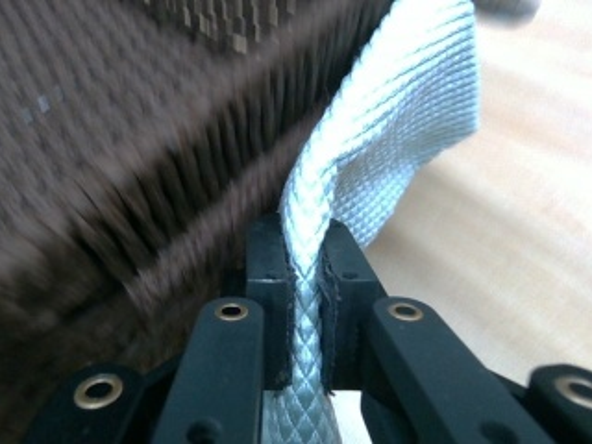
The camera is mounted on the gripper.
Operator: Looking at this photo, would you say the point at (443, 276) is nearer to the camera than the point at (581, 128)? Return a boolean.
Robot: True
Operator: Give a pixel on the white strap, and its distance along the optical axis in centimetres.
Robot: (383, 119), 9.7 centimetres
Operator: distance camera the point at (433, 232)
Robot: 20.4 centimetres.
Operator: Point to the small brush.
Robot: I can't find the small brush in this picture.
